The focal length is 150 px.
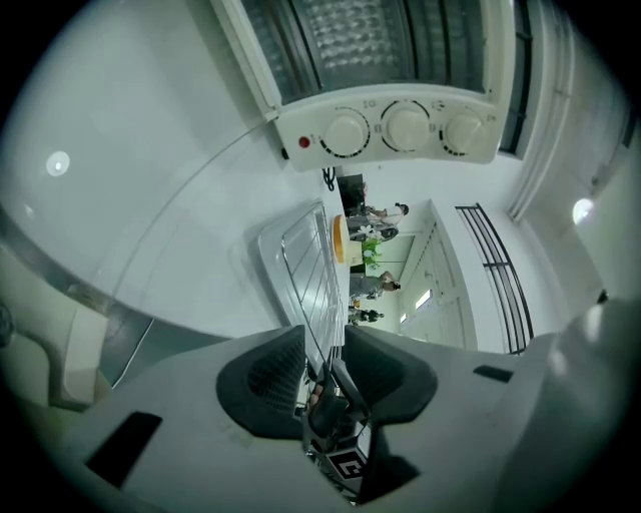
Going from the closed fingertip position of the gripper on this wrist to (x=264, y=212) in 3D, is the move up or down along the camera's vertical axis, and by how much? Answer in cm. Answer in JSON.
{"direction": "up", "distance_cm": 9.7}

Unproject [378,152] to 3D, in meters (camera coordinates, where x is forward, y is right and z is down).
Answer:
(0.138, 0.059, -0.110)

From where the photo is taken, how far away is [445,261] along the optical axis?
8.861 ft

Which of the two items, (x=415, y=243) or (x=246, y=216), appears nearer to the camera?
(x=246, y=216)

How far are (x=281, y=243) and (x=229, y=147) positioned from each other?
0.369 feet

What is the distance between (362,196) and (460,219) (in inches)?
79.51

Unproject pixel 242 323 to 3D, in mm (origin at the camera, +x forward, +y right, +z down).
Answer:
(114, -68, 58)

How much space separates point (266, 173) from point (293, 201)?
0.07 meters

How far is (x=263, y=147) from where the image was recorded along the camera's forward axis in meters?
0.14

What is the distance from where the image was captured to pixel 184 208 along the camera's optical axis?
0.07 meters

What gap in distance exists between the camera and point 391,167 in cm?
242.6

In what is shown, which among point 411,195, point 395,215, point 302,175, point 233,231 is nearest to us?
point 233,231

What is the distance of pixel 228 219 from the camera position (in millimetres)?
103

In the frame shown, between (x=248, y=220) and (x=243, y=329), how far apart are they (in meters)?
0.10

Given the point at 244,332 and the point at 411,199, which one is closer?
the point at 244,332

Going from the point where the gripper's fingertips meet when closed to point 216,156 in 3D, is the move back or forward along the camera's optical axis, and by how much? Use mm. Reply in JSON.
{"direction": "back", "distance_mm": 25}

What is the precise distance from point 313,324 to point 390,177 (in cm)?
312.1

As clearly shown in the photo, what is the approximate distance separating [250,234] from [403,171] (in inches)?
125.70

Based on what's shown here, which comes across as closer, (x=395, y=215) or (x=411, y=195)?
(x=395, y=215)

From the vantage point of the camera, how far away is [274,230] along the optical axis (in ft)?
0.51

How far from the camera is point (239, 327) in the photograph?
0.11 m

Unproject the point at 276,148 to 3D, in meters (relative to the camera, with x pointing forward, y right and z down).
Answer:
(0.167, -0.059, -0.137)

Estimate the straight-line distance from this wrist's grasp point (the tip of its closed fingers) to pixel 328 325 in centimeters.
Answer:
27.2

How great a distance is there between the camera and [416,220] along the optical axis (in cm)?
331.0

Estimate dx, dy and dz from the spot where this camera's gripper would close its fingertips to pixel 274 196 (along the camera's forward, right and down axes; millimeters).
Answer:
(56, -64, -122)

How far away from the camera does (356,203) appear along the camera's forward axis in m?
2.43

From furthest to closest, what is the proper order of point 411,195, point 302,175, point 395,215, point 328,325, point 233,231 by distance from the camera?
point 411,195, point 395,215, point 328,325, point 302,175, point 233,231
